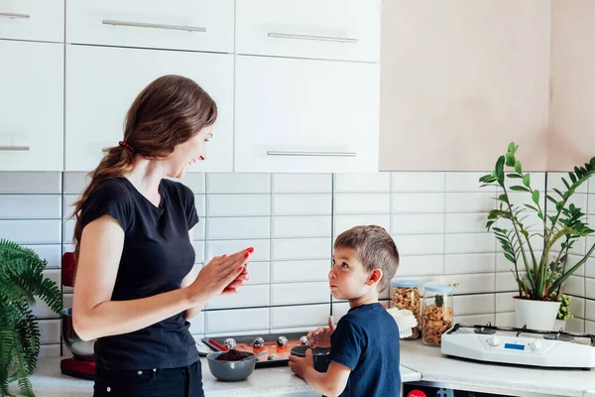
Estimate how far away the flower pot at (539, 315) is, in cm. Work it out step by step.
Opposite edges: (512, 303), (559, 308)
True size ≈ 18.2 cm
Size in the image = √((559 - 512)² + (308 - 303)²) = 47 px
Focal length ≈ 760 px
Depth = focal length × true size / size in the image = 760 × 18.2 / 47 = 294.3 cm
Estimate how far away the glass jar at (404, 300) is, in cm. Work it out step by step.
Opposite edges: (410, 279), (409, 339)
True size ≈ 23.4 cm
Size in the image = √((410 - 409)² + (339 - 279)²) = 60 px
Depth = focal length × true size / size in the image = 760 × 23.4 / 60 = 296.4 cm
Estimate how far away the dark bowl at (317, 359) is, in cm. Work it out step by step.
Opposite edges: (290, 354), (329, 359)
True size ≈ 12.6 cm
Size in the image = √((329 - 290)² + (359 - 354)²) = 39 px
Depth = focal length × true size / size in the image = 760 × 12.6 / 39 = 245.5 cm
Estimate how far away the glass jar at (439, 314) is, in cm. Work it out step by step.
Opposite edges: (436, 282), (436, 346)
True size ≈ 24.2 cm
Size in the image = 346 - 282 = 64 px
Depth = focal length × true size / size in the image = 760 × 24.2 / 64 = 287.4 cm
